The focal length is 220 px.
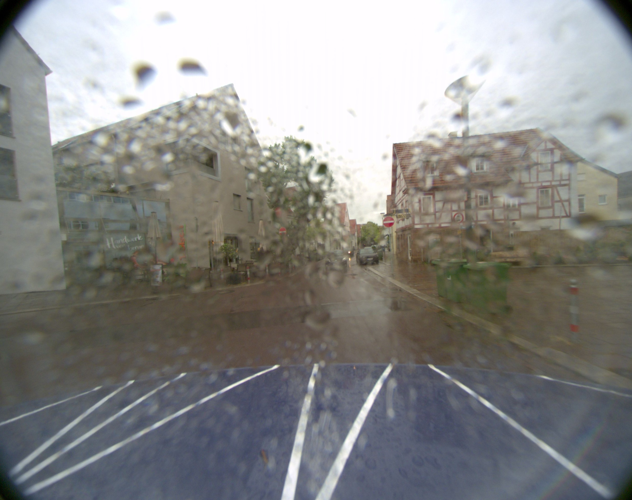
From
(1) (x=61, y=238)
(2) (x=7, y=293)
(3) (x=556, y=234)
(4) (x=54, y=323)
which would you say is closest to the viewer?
(4) (x=54, y=323)

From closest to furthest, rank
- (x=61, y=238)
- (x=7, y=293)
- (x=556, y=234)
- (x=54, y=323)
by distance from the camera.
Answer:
(x=54, y=323) < (x=7, y=293) < (x=61, y=238) < (x=556, y=234)

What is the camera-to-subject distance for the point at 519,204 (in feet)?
54.6

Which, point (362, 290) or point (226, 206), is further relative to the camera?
point (226, 206)

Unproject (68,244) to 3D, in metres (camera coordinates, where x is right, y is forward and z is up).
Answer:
(-13.36, 11.90, 0.40)

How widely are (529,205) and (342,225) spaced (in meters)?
46.9

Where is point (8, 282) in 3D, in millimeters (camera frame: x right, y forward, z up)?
(-13918, 9990, -1344)

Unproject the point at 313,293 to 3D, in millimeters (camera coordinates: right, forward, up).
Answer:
(-129, 8122, -1490)

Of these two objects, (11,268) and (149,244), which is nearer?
(11,268)

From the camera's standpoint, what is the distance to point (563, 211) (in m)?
16.3

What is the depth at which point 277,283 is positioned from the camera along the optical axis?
11355mm

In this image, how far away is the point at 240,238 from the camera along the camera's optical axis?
65.9 feet

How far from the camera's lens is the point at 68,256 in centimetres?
1191

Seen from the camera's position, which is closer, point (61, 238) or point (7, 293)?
point (7, 293)

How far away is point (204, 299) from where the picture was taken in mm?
8119

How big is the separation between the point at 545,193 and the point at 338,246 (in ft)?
136

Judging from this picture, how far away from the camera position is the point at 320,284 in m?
10.1

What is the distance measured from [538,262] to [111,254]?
23.6 meters

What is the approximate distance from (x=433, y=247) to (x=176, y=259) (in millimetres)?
18754

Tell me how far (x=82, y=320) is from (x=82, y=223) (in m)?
9.77

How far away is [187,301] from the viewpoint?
785 centimetres

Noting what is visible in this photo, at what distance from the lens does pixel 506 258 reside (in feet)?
36.2

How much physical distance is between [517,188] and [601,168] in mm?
17512
